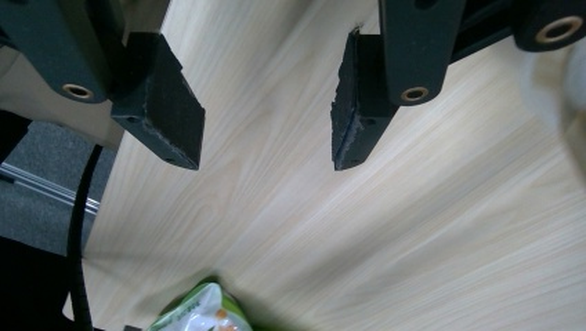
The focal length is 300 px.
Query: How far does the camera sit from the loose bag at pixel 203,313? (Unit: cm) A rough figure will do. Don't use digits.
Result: Twenty-eight centimetres
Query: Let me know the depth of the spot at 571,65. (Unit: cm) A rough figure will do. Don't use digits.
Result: Fifteen centimetres
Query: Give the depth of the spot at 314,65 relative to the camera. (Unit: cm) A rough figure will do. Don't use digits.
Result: Fifteen centimetres
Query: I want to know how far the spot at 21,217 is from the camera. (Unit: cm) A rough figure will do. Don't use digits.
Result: One hundred twenty-nine centimetres
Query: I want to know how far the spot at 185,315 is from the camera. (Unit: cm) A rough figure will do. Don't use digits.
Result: Twenty-nine centimetres
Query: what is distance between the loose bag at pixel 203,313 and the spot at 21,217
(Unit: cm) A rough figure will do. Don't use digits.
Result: One hundred forty-eight centimetres
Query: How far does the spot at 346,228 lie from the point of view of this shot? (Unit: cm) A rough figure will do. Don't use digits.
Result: Twenty-three centimetres
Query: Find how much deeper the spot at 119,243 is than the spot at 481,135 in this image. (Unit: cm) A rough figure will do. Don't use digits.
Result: Nine centimetres
